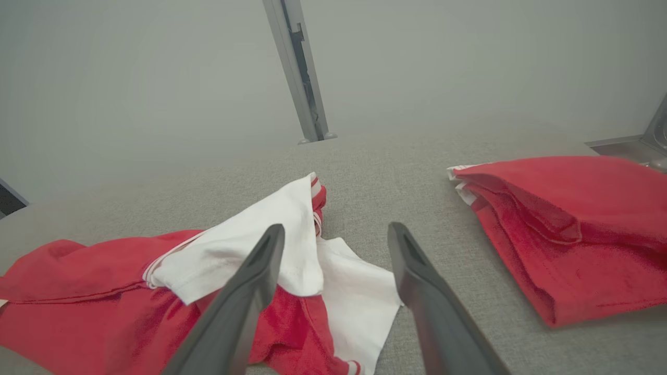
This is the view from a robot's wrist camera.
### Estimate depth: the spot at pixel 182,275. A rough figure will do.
Roughly 16 cm.

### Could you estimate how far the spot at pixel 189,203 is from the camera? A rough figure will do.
Roughly 33 cm.

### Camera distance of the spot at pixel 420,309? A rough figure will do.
Roughly 7 cm.

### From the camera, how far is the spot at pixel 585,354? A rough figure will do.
Roughly 14 cm.

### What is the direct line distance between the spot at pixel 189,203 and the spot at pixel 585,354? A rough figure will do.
Roughly 40 cm.

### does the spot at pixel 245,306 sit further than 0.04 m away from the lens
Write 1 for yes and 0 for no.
1

